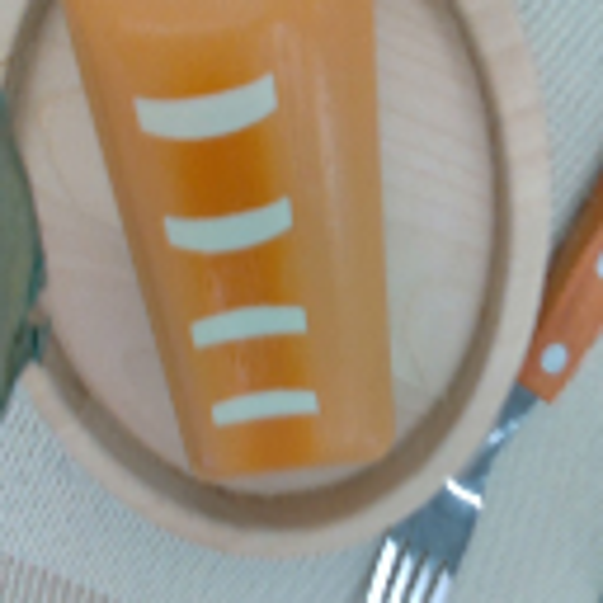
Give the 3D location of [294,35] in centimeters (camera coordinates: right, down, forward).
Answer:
(-0.1, -3.6, 10.2)

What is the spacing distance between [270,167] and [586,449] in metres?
0.14

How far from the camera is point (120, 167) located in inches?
4.49

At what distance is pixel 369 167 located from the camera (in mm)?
119

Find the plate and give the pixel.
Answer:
(473, 261)

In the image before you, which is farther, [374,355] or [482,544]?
[482,544]

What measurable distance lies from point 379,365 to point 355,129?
42 mm

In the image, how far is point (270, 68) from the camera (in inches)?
4.01

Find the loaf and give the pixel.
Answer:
(237, 237)

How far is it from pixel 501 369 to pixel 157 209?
9.0 cm

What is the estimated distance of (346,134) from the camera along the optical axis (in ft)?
0.37

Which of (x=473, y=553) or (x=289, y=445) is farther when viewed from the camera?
(x=473, y=553)

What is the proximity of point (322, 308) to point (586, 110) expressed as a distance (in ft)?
0.27

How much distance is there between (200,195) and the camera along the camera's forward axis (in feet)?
0.36

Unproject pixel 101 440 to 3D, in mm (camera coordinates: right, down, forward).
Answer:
(-53, 27, 153)

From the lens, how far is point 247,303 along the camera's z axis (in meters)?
0.12

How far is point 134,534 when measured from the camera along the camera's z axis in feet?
0.60

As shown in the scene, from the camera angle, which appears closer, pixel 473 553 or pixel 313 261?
pixel 313 261

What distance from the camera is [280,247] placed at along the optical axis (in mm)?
114

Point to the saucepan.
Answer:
[11, 261]
